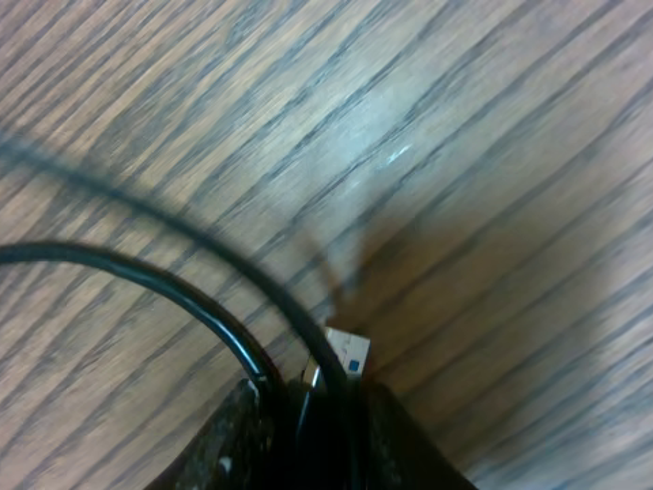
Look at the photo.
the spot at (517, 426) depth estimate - 9.5 cm
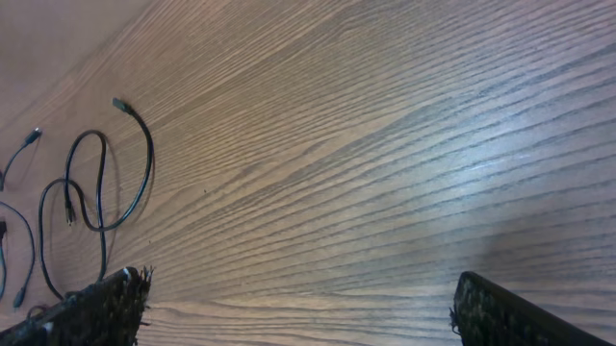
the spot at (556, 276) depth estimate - 17.5 cm
